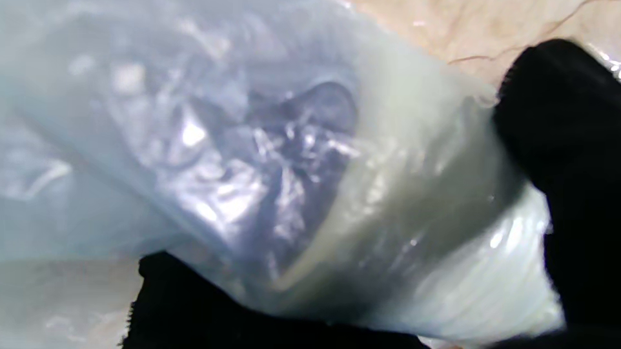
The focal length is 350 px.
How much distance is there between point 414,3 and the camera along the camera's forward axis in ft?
0.374

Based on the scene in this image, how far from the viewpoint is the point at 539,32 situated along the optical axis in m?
0.141

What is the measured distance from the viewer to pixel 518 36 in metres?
0.139

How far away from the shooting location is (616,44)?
0.163 meters
